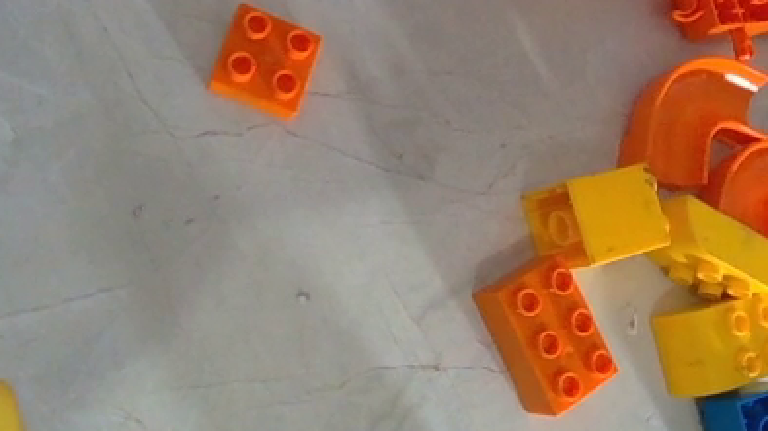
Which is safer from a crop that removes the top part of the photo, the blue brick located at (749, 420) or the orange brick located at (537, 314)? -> the blue brick
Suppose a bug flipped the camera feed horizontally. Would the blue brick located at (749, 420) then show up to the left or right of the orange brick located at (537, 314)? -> left
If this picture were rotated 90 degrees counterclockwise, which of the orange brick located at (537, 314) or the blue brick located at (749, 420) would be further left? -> the orange brick
